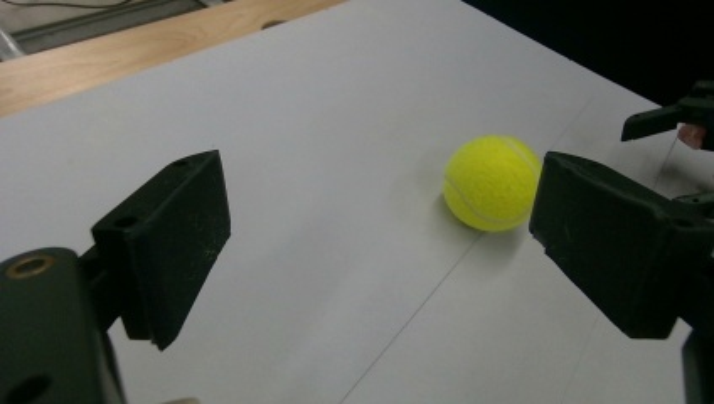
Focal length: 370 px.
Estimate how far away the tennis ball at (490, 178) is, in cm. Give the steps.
Real size ≈ 6.4 cm
Edges: (480, 229), (499, 135)
Size in the image = √((499 − 480)² + (229 − 135)²) = 96 px
Distance = focal length × real size / size in the image = 370 × 6.4 / 96 = 24.7 cm
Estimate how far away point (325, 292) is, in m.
0.22
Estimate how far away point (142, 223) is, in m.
0.07
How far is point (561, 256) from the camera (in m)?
0.09
